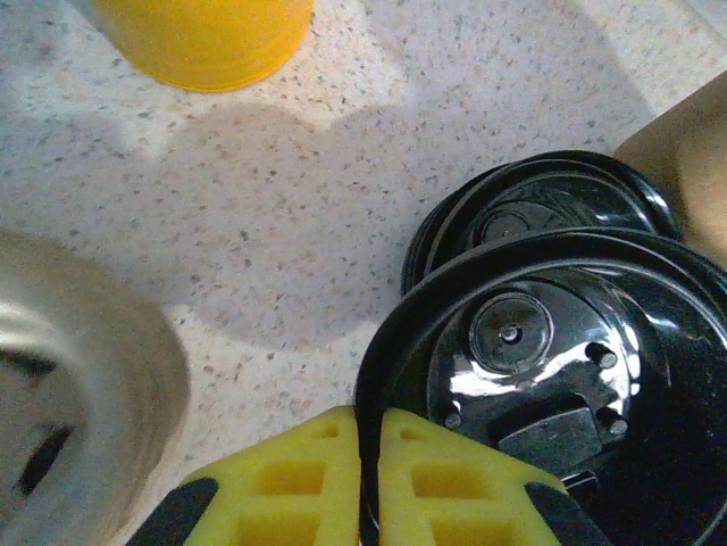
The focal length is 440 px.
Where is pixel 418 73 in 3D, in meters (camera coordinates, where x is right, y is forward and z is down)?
(0.025, 0.202, -0.091)

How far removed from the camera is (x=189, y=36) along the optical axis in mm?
153

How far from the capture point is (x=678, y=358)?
0.095m

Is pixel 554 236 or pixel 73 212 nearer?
pixel 554 236

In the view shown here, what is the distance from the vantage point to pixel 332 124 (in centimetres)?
19.5

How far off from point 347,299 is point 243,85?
0.336ft

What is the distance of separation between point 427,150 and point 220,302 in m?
0.112

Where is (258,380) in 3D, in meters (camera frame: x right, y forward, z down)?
(-0.044, 0.183, 0.045)

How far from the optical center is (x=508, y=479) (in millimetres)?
64

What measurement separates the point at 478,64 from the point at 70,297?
0.625 feet

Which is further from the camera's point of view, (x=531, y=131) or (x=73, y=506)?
(x=531, y=131)

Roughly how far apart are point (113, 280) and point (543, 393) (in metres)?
0.165

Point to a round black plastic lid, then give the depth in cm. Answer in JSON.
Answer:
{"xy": [534, 374], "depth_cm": 10.0}

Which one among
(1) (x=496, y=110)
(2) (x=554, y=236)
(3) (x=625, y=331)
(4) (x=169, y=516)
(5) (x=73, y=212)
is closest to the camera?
(4) (x=169, y=516)

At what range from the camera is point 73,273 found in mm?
110

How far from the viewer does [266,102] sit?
192mm

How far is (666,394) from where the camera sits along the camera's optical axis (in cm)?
9.9

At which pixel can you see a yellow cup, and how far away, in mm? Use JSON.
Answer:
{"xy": [205, 33], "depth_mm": 152}

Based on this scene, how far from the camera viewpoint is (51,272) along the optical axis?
0.334 ft
